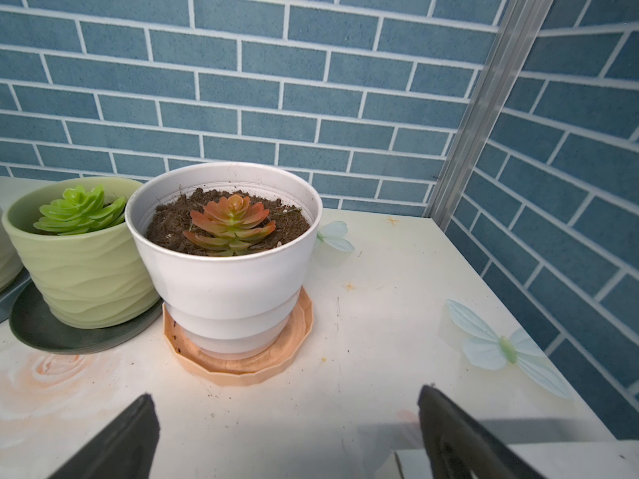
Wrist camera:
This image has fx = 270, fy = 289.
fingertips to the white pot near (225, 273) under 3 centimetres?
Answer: No
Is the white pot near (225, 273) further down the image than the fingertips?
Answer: No
